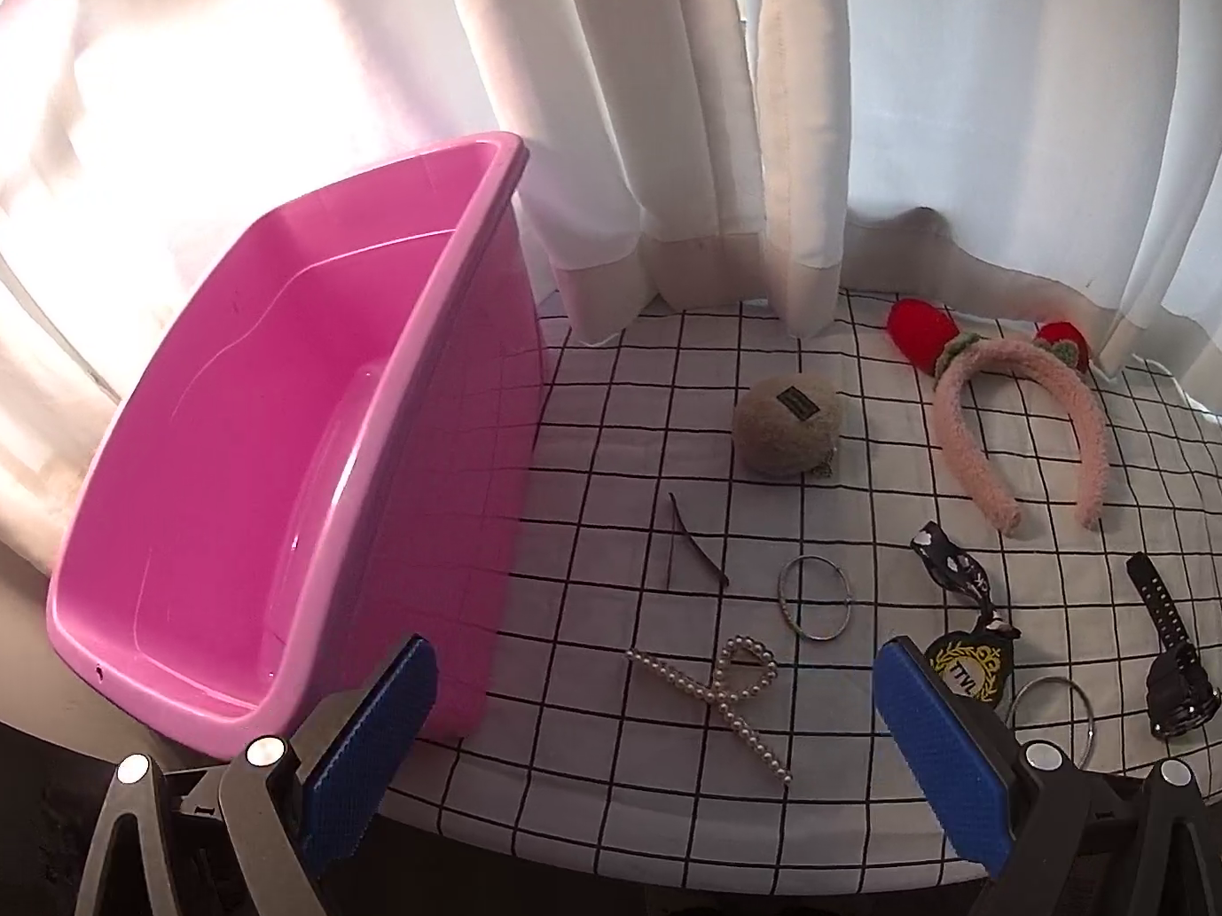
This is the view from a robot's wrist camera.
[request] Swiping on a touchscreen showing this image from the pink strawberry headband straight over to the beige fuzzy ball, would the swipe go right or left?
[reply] left
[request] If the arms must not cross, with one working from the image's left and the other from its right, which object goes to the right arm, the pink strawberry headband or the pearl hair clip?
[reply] the pink strawberry headband
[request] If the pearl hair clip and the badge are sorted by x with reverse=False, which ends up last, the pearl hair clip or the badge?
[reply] the badge
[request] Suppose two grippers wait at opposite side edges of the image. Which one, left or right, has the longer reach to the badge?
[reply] left
